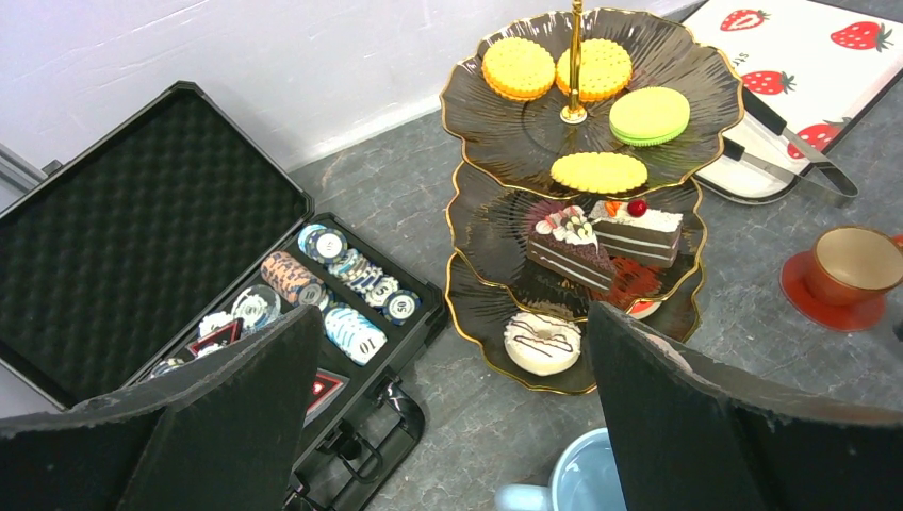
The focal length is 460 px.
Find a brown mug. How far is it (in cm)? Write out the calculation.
Location: (854, 272)
Opposite edges: (853, 226), (853, 303)
Apparent size = 303 - 226 = 77 px
True size ≈ 6.7 cm
Depth = focal length × true size / apparent size = 460 × 6.7 / 77 = 40.0 cm
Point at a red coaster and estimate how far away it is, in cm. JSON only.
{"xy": [851, 318], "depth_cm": 41.0}
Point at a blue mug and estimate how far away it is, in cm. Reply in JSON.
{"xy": [585, 483], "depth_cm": 36.5}
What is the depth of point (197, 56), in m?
0.560
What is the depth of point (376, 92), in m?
0.669
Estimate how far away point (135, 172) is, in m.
0.509
